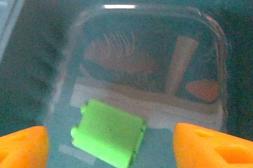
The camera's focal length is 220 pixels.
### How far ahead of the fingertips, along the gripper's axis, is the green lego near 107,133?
I'd say 3.1 cm.

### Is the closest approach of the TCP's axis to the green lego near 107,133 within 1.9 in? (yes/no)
yes

